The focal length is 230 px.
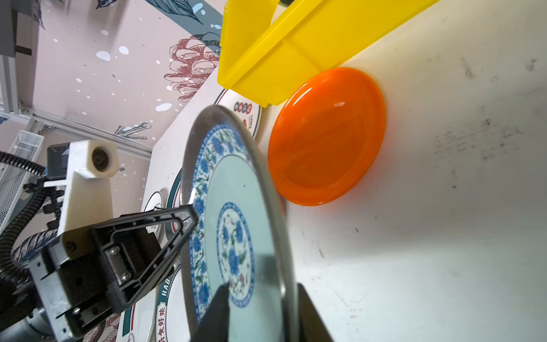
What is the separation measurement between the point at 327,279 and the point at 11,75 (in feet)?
2.801

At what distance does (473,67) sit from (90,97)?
35.17 inches

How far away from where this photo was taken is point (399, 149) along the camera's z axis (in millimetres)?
207

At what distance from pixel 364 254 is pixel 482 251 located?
3.03 inches

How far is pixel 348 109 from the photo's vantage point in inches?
9.86

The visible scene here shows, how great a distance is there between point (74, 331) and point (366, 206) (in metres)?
0.239

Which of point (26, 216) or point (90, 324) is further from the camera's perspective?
point (26, 216)

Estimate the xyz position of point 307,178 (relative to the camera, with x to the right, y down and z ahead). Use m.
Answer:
(0.040, 0.008, 0.271)

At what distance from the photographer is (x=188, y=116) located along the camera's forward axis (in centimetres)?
66.1

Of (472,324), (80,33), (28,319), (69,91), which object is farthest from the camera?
(69,91)

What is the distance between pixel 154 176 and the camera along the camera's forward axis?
757mm

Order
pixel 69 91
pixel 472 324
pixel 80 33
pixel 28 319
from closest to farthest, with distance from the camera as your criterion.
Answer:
pixel 472 324 → pixel 28 319 → pixel 80 33 → pixel 69 91

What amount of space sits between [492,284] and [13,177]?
0.976m

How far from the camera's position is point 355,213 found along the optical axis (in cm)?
22.2

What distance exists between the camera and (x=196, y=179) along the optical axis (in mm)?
171

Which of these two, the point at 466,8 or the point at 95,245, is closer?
the point at 95,245

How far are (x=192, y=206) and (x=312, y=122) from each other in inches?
6.88

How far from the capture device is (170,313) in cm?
42.9

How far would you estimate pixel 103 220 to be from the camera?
0.204 meters

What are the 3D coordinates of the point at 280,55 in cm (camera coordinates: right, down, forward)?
(0.8, -12.6, 26.3)

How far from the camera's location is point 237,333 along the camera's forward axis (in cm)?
12.1

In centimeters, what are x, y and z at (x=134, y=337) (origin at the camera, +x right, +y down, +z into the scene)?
(-31.8, 35.7, 50.7)
